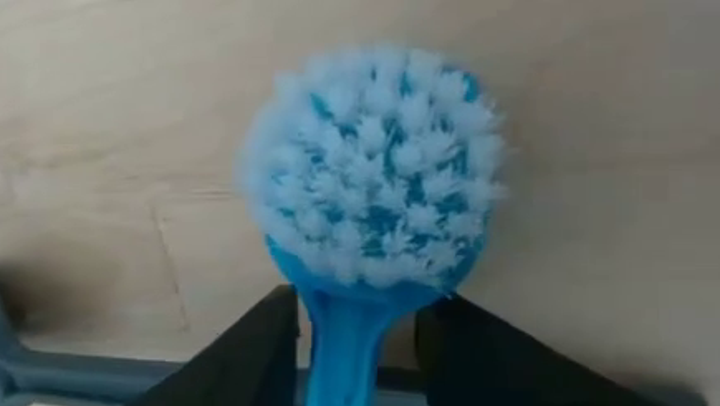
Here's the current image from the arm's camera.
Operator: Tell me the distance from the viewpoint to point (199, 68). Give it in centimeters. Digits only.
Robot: 11.8
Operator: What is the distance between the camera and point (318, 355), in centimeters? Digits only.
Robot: 9.5
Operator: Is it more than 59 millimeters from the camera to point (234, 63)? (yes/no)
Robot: yes
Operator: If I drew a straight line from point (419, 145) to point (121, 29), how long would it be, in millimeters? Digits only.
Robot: 79
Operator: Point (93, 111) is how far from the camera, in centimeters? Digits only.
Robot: 13.0
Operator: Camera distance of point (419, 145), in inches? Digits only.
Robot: 3.3
